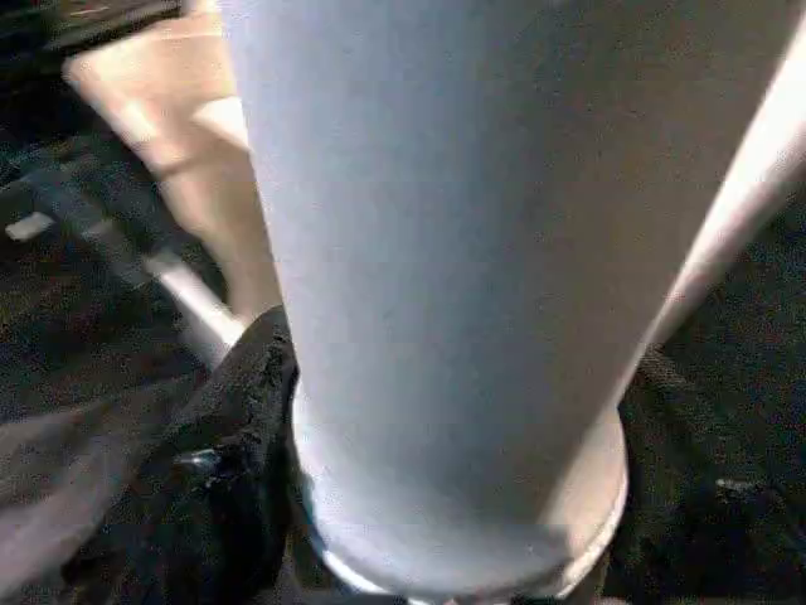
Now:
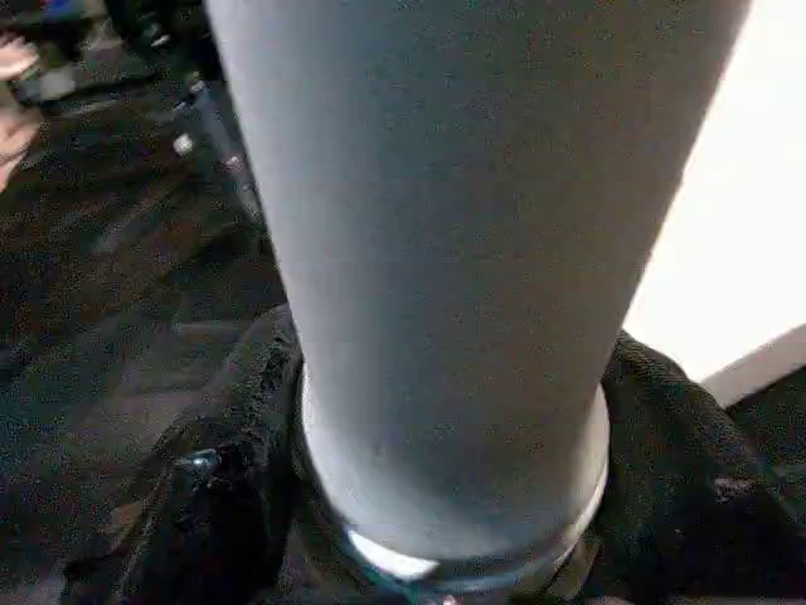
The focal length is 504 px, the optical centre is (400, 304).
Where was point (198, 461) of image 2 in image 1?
on the gripper
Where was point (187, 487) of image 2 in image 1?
on the gripper
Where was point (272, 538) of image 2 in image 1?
on the gripper
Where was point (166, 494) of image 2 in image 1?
on the gripper
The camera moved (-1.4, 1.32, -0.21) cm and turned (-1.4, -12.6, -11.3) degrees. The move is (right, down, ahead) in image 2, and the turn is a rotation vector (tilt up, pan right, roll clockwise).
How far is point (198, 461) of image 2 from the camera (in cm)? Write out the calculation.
In image 1: it moves with the camera, so can't triangulate
Estimated depth ≈ 5.8 cm
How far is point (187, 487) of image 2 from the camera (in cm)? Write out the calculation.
In image 1: it moves with the camera, so can't triangulate
Estimated depth ≈ 5.6 cm
